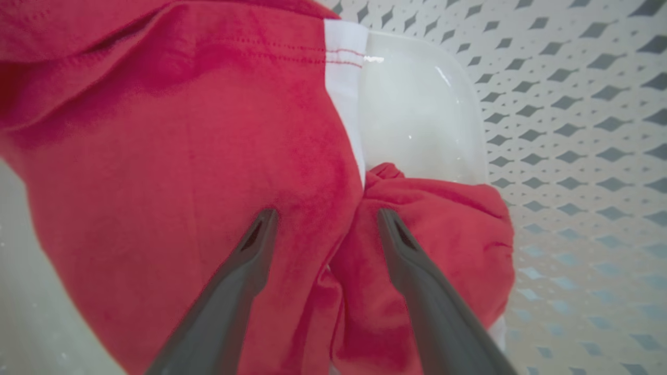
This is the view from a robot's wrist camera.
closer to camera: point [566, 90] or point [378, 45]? point [566, 90]
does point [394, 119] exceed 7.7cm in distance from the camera yes
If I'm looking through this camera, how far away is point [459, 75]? 11.2cm
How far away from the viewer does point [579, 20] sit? 7.1cm
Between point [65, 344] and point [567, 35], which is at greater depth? point [65, 344]
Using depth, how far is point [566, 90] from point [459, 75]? 4.1cm
